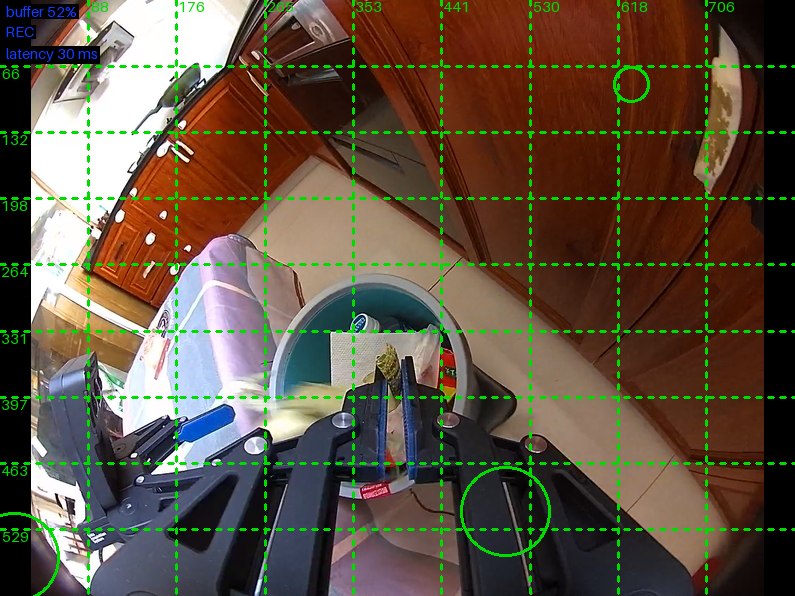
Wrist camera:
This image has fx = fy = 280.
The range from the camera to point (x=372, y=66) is 25 cm.
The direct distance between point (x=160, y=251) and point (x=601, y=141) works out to 167 cm.
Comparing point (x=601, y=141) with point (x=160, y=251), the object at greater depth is point (x=160, y=251).
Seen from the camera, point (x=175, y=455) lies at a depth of 28 cm.
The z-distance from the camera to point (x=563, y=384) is 52 cm.
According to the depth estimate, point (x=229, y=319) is 35 cm from the camera.
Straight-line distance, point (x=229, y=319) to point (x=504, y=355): 57 cm.
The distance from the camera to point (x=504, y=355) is 61 cm.
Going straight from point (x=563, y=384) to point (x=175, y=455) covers 75 cm.
